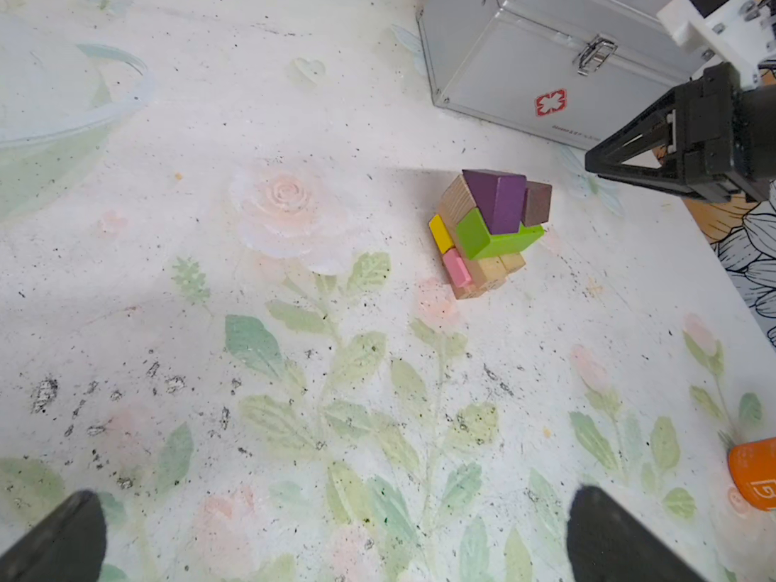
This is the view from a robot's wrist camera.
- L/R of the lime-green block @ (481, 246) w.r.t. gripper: Right
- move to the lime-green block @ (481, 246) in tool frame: 4.4 inches to the right, 3.0 inches down and 10.4 inches forward
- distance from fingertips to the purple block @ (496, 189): 11.8 inches
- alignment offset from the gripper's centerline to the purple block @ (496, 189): 4.7 inches to the right and 1.4 inches down
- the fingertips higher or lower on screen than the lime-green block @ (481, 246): Lower
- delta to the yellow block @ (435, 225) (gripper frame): 3.5 inches to the right, 3.3 inches down and 12.6 inches forward
